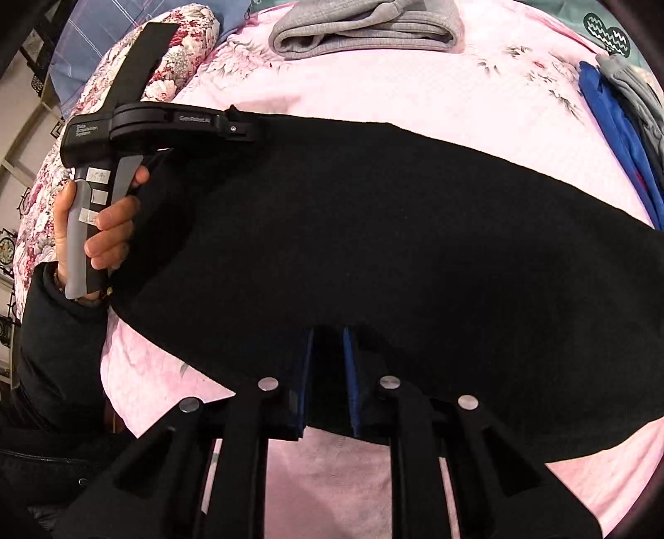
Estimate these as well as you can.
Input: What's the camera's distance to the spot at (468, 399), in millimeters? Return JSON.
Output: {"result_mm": 65}
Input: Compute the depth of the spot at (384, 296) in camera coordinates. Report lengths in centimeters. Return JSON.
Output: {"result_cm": 12.9}
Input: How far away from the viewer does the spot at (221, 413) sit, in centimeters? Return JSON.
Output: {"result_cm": 6.7}
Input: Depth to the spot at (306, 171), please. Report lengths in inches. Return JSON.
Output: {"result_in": 6.8}
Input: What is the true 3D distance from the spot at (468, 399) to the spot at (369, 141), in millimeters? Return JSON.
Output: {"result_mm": 170}
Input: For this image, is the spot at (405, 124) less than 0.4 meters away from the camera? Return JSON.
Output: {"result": true}
